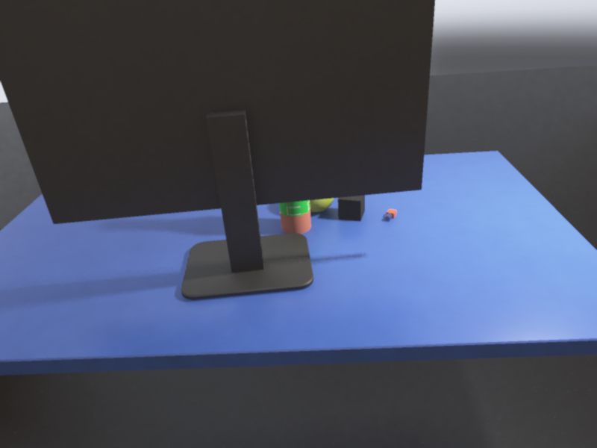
(1) Please report the distance between the lens and the block at pixel 351,207. Report lengths in m.
Solution: About 0.933 metres
(2) What depth would a depth sensor at the camera report for the monitor at pixel 219,115? Report lengths in m.
Solution: About 0.671 metres
(3) I'd like the distance from the camera to the spot at 445,180. Report lengths in m.
Solution: About 1.084 metres
(4) Work out how far the spot at 257,166 is from the camera's viewpoint. Report lengths in m.
Solution: About 0.735 metres
(5) I want the one farther from the camera, the spot at 189,167 or the spot at 510,446.
Solution: The spot at 510,446
(6) Which is farther away in this picture, the spot at 463,446 or the spot at 174,117?
Solution: The spot at 463,446
